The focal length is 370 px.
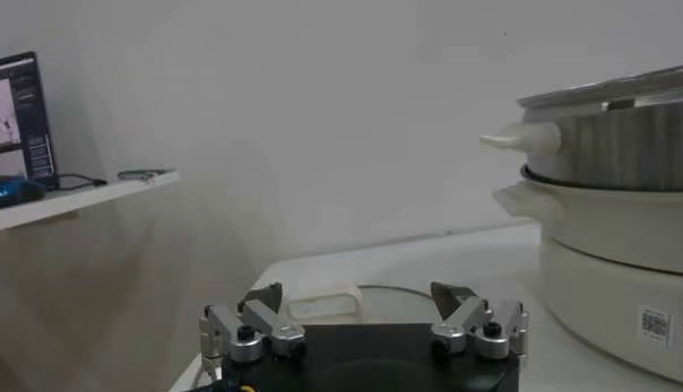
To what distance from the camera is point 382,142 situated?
679 mm

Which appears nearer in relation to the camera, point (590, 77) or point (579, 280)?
point (579, 280)

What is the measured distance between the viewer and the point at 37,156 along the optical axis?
2.177ft

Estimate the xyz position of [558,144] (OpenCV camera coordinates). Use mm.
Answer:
(170, -41, 295)

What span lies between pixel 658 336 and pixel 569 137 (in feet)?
0.484

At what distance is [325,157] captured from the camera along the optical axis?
698 mm

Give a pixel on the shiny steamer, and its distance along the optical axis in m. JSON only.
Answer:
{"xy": [617, 138], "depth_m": 0.253}

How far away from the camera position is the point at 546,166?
31.6 cm

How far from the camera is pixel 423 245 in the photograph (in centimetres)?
64.8

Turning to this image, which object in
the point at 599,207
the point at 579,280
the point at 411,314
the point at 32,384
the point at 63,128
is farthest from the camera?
the point at 32,384

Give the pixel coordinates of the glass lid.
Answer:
(391,297)

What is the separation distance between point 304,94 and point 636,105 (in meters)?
0.523

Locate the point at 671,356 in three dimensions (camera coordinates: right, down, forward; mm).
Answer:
(215, 105, 244)

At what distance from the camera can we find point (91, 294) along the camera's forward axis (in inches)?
32.36

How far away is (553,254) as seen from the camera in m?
0.328

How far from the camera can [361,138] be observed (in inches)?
26.85

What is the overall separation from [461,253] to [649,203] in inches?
13.88

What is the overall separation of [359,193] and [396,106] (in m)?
0.170

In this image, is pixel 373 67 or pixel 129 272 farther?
pixel 129 272
